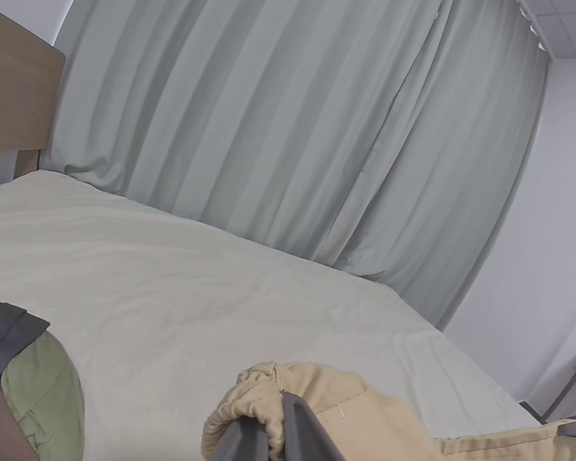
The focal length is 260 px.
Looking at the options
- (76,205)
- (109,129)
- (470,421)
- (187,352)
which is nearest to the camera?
(187,352)

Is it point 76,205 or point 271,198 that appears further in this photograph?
point 271,198

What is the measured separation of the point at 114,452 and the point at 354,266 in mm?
1392

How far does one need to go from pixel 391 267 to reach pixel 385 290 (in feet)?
0.534

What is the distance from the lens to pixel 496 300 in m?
1.585

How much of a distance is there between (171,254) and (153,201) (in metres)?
0.514

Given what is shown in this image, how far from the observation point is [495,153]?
1529 millimetres

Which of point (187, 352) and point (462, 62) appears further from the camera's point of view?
point (462, 62)

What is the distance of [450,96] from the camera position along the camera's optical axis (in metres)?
1.291

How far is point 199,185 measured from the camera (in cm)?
109.1

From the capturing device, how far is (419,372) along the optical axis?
62.1cm

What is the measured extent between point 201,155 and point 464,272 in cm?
195.0

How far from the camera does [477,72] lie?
1.297 m

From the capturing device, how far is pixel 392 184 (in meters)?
1.369

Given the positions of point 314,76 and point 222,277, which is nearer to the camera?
point 222,277

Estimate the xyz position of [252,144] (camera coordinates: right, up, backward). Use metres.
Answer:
(-0.151, 0.378, -1.103)

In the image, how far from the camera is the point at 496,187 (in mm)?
1611

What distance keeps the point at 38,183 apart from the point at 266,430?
103.1 centimetres

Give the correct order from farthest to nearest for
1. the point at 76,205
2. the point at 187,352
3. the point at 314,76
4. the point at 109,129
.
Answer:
the point at 314,76
the point at 109,129
the point at 76,205
the point at 187,352

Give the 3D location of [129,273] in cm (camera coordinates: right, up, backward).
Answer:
(-33.3, -8.4, -47.8)

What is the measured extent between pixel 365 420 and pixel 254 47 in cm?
122.4

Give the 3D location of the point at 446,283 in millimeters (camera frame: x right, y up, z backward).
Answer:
(1185, -366, -1731)

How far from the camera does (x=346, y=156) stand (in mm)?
1273
